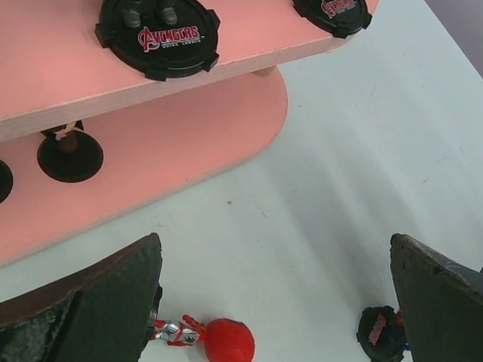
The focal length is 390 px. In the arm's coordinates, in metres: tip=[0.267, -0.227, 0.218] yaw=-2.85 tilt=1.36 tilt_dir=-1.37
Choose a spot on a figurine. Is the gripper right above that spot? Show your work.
Figurine: pixel (222, 343)
Spot straight below the gripper: (187, 316)
Gap right in the image ≈ 0.030 m
Gap up in the image ≈ -0.017 m
Image right, in the arm's axes = (cos(yaw), sin(yaw)) = (cos(-2.85), sin(-2.85)) = (-0.958, -0.287)
Image up, in the arm's axes = (-sin(yaw), cos(yaw)) = (0.287, -0.958)
Move = gap right × image right + gap up × image up = 0.030 × (-0.958, -0.287) + (-0.017) × (0.287, -0.958) = (-0.034, 0.008) m
Target = tip + move = (0.267, -0.227) + (-0.034, 0.008) = (0.233, -0.219) m
Distance to move = √((-0.034)² + 0.008²) = 0.035 m
Lined up (within 0.02 m)? 0.035 ≥ 0.02, so no
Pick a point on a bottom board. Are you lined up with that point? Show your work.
Bottom board: pixel (174, 139)
Spot straight below the gripper: (187, 316)
Gap right in the image ≈ -0.026 m
Gap up in the image ≈ 0.155 m
Image right, in the arm's axes = (cos(yaw), sin(yaw)) = (cos(-2.85), sin(-2.85)) = (-0.958, -0.287)
Image up, in the arm's axes = (-sin(yaw), cos(yaw)) = (0.287, -0.958)
Move = gap right × image right + gap up × image up = -0.026 × (-0.958, -0.287) + 0.155 × (0.287, -0.958) = (0.069, -0.141) m
Target = tip + move = (0.267, -0.227) + (0.069, -0.141) = (0.336, -0.368) m
Distance to move = √(0.069² + (-0.141)²) = 0.157 m
Lined up (within 0.02 m)? 0.157 ≥ 0.02, so no
